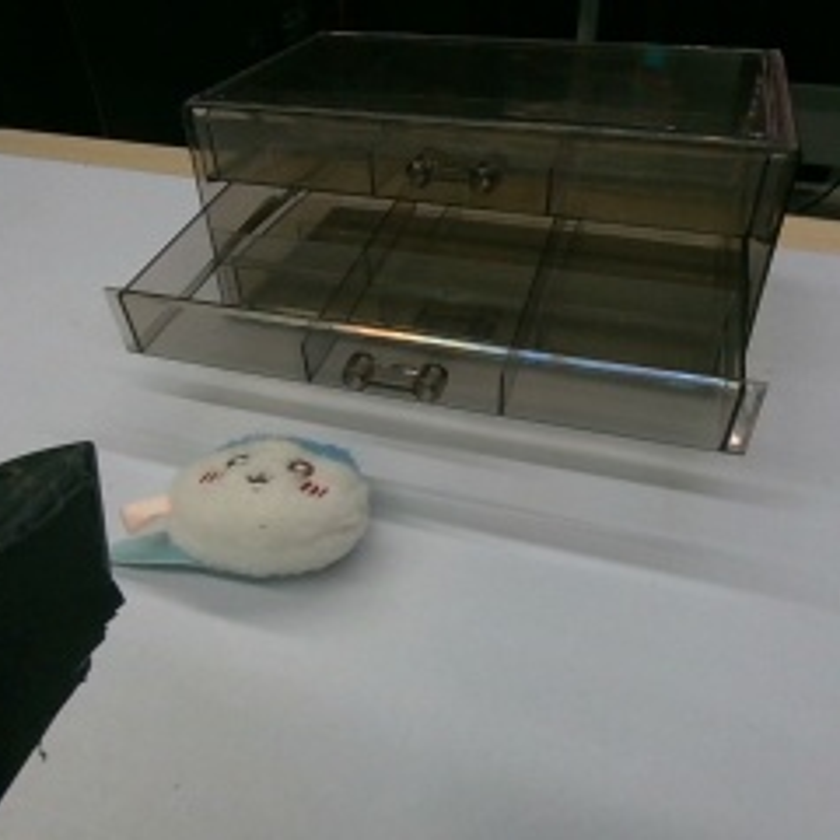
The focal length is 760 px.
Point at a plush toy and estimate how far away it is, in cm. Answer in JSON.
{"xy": [260, 505], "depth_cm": 22.9}
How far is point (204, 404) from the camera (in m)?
0.32
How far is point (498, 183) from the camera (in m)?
0.28
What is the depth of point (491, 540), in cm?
26.1
